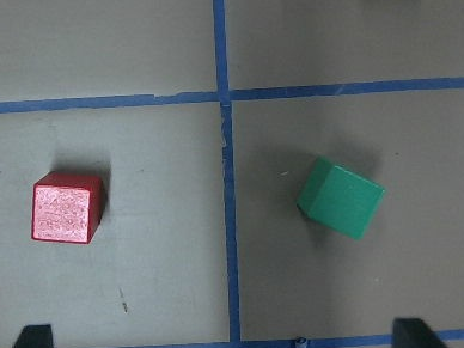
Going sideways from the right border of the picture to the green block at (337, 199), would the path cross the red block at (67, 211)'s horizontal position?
No.
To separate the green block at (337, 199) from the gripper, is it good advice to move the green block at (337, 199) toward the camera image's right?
Yes.
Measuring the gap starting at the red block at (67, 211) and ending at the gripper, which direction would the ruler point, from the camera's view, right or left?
Right.
